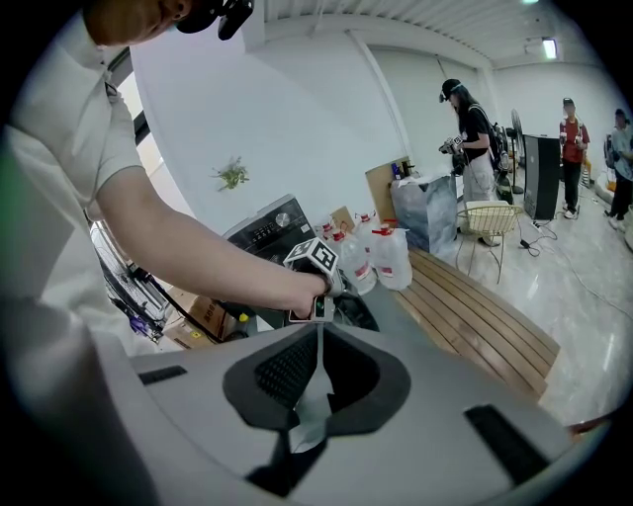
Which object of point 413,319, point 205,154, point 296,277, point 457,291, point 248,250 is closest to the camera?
point 296,277

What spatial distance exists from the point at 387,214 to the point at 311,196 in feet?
3.04

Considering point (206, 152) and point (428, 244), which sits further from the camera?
point (428, 244)

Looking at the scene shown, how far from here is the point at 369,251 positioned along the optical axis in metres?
1.08

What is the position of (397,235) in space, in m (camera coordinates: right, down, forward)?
(0.514, -0.118, 0.939)

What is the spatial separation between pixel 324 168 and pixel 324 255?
1297 mm

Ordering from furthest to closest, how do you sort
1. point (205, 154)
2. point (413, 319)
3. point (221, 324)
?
point (221, 324) > point (205, 154) > point (413, 319)

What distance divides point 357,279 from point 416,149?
1.73 m

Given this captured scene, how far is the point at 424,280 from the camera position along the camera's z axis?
106.7 centimetres

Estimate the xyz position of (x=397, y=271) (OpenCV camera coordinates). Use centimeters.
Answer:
(55.2, 13.0, 100.8)

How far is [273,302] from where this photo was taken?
215 millimetres

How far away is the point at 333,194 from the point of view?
1.43m

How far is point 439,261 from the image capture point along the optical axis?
4.085 ft

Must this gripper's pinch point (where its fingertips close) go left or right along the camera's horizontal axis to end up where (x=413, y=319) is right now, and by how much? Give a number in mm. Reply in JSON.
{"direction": "right", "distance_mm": 585}

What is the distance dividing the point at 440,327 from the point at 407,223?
3.757ft

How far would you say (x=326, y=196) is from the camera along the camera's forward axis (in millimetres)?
1418

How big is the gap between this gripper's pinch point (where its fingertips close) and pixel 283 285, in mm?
129

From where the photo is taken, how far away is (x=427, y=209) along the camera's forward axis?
114.6 cm

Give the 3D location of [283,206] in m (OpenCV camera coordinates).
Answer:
(-0.173, -0.221, 0.673)

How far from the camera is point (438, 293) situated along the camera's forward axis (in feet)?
3.04

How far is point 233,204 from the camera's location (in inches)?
48.71

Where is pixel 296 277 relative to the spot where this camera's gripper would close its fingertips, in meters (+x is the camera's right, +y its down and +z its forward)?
(-0.033, -0.013, 0.140)

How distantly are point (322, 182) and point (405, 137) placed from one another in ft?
3.73

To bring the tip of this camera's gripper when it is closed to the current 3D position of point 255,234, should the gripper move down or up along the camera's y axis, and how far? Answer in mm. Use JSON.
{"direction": "up", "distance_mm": 142}

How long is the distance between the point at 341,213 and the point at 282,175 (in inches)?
27.10

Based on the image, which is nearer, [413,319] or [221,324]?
[413,319]

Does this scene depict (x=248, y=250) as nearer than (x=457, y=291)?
Yes
